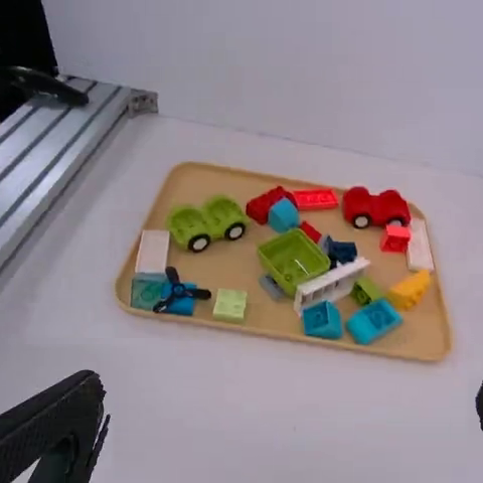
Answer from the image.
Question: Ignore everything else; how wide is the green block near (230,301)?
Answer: 1.2 inches

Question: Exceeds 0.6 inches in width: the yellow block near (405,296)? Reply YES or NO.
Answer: YES

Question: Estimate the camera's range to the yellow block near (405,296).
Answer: 17.8 inches

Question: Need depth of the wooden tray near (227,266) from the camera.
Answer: 18.7 inches

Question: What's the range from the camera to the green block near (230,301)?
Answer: 16.5 inches

